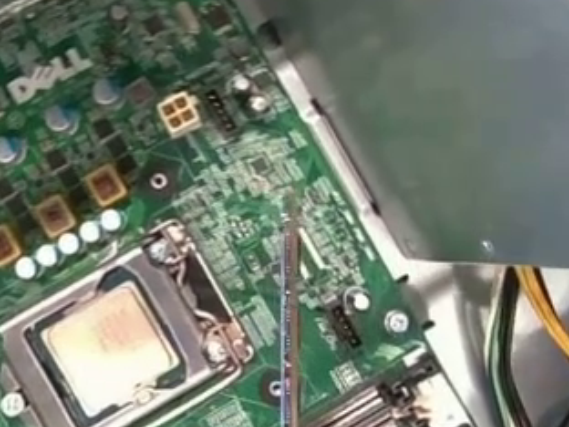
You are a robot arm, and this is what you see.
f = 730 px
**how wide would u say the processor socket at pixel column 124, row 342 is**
46 mm

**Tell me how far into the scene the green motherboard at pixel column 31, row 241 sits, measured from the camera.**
226 mm

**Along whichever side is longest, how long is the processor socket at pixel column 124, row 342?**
66 mm

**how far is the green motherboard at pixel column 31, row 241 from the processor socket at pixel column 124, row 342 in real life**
43 mm

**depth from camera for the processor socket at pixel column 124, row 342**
221 mm

